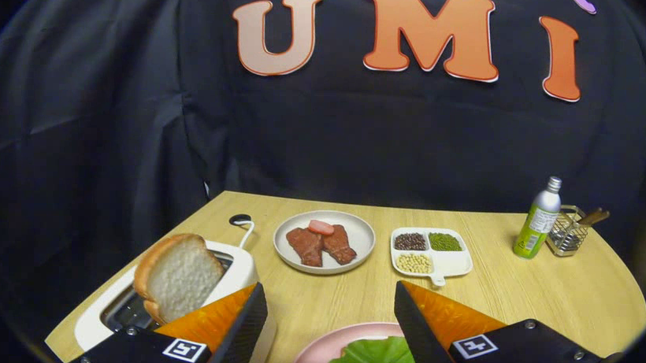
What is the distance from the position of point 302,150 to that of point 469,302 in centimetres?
68.3

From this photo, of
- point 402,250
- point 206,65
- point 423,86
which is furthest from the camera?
point 206,65

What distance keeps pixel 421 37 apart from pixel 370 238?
0.604 meters

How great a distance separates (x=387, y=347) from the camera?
26.4 cm

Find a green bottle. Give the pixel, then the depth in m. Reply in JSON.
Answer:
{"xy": [539, 219], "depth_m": 0.376}

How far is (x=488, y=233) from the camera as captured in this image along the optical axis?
0.535 meters

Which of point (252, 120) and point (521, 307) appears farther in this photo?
point (252, 120)

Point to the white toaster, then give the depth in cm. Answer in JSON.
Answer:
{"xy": [241, 264], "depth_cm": 22.7}

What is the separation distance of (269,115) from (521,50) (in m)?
0.832

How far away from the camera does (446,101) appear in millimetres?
617

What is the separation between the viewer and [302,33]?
659 mm

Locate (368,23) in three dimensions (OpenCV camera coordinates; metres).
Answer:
(0.122, -0.507, 0.584)

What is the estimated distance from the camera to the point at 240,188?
3.367 ft

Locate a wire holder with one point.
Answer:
(568, 231)

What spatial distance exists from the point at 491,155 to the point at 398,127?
0.293 metres

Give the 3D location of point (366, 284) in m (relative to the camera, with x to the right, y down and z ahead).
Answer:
(0.075, 0.206, 0.413)

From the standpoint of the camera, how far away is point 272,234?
57.5cm

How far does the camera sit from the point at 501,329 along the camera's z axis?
6.3cm

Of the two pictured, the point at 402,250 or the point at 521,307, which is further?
the point at 402,250

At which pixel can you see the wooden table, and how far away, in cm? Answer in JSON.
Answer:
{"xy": [529, 298], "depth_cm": 31.1}

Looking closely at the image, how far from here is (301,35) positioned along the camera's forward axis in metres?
0.663
